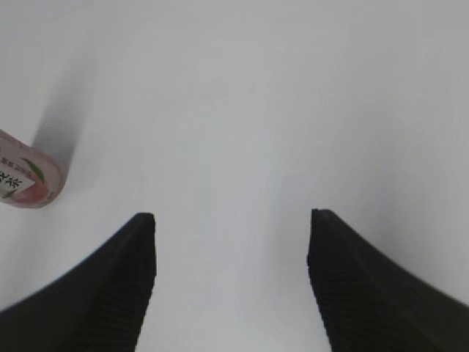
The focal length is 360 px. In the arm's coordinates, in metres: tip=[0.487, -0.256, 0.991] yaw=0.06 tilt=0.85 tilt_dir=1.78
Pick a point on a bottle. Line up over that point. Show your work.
Bottle: at (33, 177)
Where the gripper would land: (270, 287)
Offset right in the image ≈ -0.218 m
Offset up in the image ≈ 0.103 m
Image right, in the arm's axes = (cos(yaw), sin(yaw)) = (cos(0.06), sin(0.06)) = (0.998, 0.060)
Image up, in the arm's axes = (-sin(yaw), cos(yaw)) = (-0.060, 0.998)
Move = offset right * image right + offset up * image up = -0.218 * (0.998, 0.060) + 0.103 * (-0.060, 0.998) = (-0.224, 0.090) m
Target = tip + move = (0.487, -0.256) + (-0.224, 0.090) = (0.263, -0.166) m
Distance to move = sqrt((-0.224)^2 + 0.090^2) = 0.241 m
Lined up before moving (within 0.02 m)? 0.241 >= 0.02, so no
